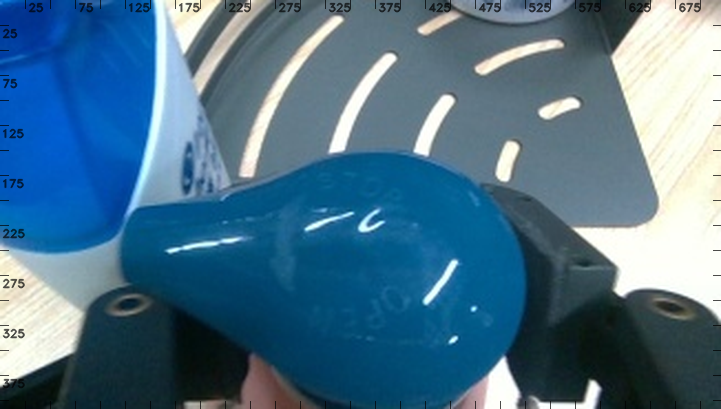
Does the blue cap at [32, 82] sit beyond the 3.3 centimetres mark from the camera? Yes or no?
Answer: Yes.
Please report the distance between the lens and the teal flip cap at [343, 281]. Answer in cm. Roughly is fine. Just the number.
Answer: 7
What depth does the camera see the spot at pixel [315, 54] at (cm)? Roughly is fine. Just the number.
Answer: 26
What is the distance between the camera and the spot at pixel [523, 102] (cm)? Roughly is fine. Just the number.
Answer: 26
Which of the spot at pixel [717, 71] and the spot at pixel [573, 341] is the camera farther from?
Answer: spot at pixel [717, 71]
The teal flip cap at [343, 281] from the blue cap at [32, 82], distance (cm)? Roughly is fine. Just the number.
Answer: 5
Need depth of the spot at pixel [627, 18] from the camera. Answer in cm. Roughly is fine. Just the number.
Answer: 26
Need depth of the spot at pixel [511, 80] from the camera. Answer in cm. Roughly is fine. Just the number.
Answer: 26
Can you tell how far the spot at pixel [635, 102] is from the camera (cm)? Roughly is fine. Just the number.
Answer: 26
